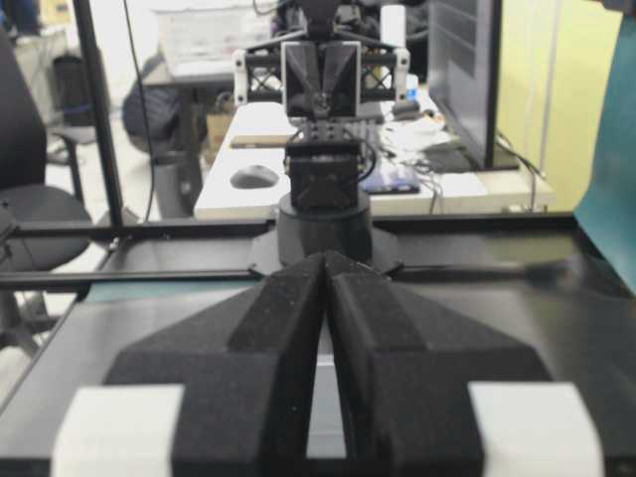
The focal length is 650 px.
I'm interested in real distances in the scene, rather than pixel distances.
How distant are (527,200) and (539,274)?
39.8 centimetres

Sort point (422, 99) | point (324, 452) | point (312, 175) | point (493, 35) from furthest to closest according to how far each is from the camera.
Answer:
point (422, 99) > point (493, 35) > point (312, 175) > point (324, 452)

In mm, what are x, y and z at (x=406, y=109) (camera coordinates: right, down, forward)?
(223, -332, 1551)

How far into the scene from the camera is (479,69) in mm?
1060

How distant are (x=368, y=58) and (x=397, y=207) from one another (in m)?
0.519

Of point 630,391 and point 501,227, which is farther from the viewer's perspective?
point 501,227

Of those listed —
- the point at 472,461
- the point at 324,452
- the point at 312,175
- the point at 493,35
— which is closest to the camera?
the point at 472,461

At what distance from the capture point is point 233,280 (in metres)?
0.788

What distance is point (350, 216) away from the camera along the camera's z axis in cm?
73.0

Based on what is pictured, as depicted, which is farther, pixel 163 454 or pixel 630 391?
pixel 630 391

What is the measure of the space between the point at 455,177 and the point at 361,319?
44.67 inches

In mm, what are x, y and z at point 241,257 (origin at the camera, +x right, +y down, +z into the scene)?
(-94, 13, 844)

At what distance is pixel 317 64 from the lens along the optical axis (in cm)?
61.2

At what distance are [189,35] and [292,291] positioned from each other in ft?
6.997

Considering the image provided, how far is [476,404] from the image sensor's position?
79 millimetres

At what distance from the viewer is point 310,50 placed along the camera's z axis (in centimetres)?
60.4

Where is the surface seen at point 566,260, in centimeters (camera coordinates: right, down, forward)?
(30.9, 1.6, 78.8)

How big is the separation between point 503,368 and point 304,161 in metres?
0.625

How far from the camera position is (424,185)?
116.8 centimetres

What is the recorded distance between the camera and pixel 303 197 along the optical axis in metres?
0.728

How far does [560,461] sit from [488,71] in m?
1.008

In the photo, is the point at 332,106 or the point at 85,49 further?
the point at 85,49

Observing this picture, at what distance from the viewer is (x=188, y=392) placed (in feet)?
0.264
